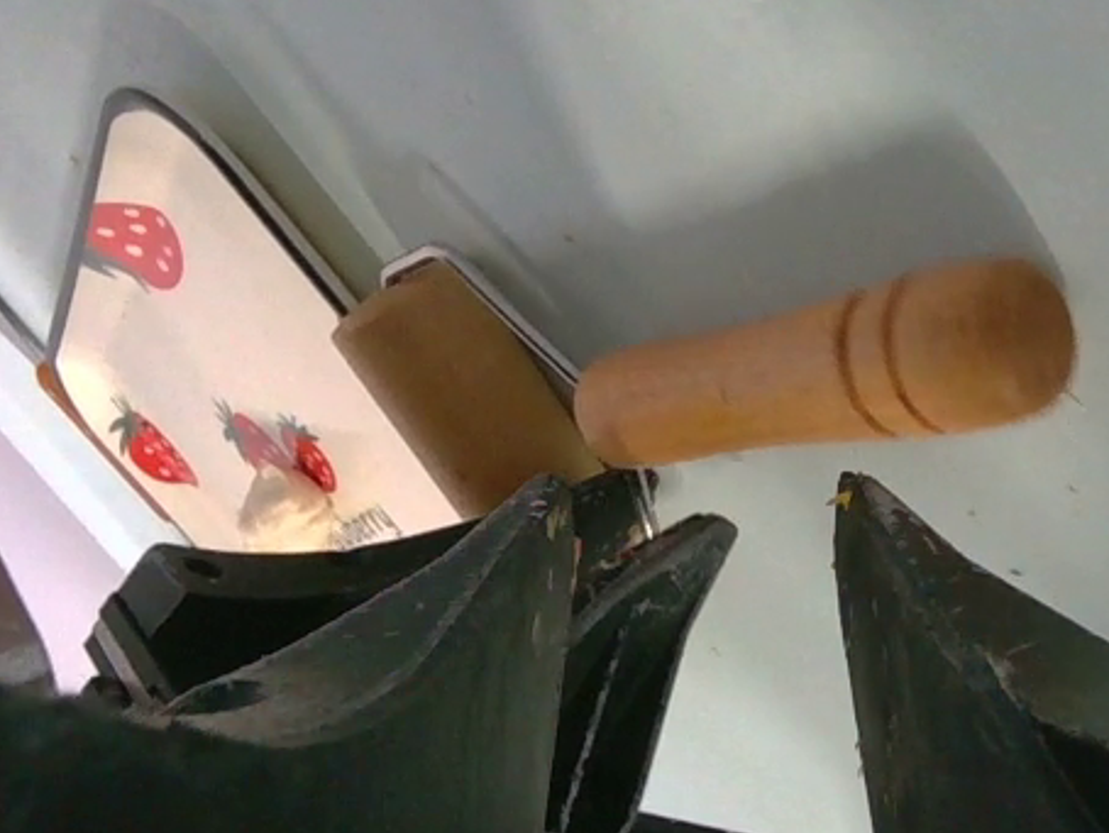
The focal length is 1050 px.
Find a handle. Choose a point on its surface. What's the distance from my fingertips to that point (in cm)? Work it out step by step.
Where the fingertips would meet: at (703, 489), depth ≈ 14.9 cm
Handle: at (931, 352), depth ≈ 17.4 cm
Ahead = object depth - fingertip depth = 17.4 - 14.9 = 2.5 cm
Right of the fingertips ≈ 3.8 cm
Down from the fingertips ≈ -2.0 cm
Total distance = sqrt(ahead^2 + right^2 + down^2) = sqrt(2.5^2 + 3.8^2 + (-2.0)^2) = 5.0 cm
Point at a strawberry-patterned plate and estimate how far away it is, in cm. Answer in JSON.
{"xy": [206, 382], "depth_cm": 45.8}
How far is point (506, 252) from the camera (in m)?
0.271
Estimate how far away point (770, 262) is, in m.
0.216
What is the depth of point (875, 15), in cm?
16.9
